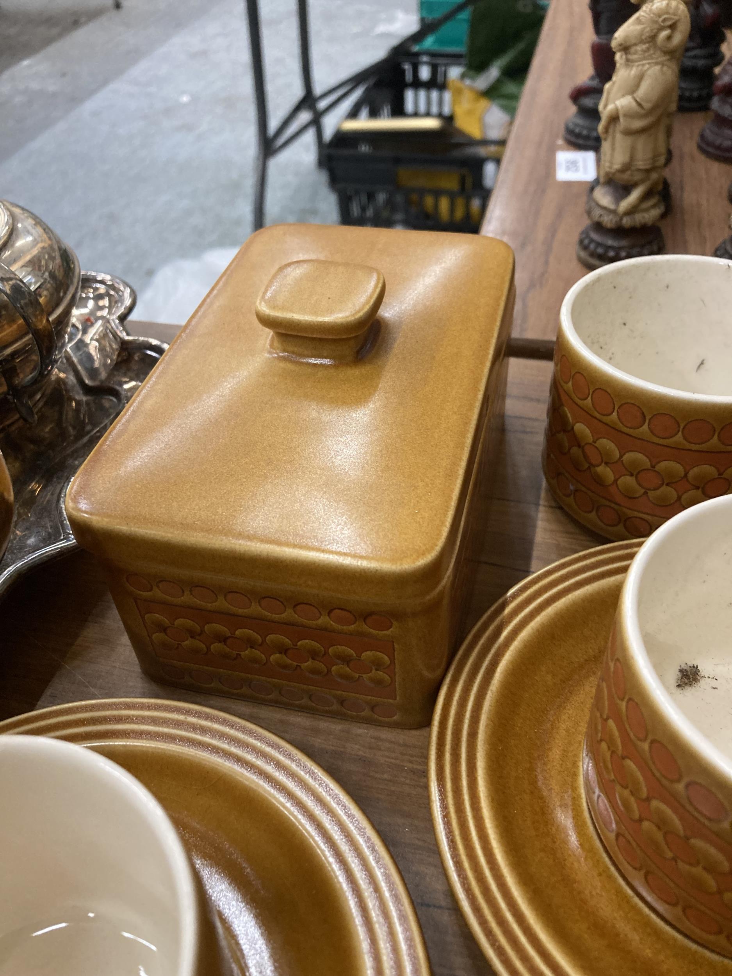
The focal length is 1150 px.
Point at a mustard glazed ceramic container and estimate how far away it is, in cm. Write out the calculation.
Location: (309, 471)
Endpoints: (219, 693), (410, 232)
Apparent span = sqrt((410 - 219)**2 + (693 - 232)**2) = 499 px
Actual span ~ 16.9 cm
Distance from the camera = focal length * actual span / apparent span = 1150 * 16.9 / 499 = 38.9 cm
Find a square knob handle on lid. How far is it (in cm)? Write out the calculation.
Location: (321, 309)
Endpoints: (256, 313), (380, 305)
Apparent span = sqrt((380 - 256)**2 + (313 - 305)**2) = 124 px
Actual span ~ 4.3 cm
Distance from the camera = focal length * actual span / apparent span = 1150 * 4.3 / 124 = 39.9 cm
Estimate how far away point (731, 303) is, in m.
0.436
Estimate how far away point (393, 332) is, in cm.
40.9
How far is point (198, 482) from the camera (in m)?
0.379
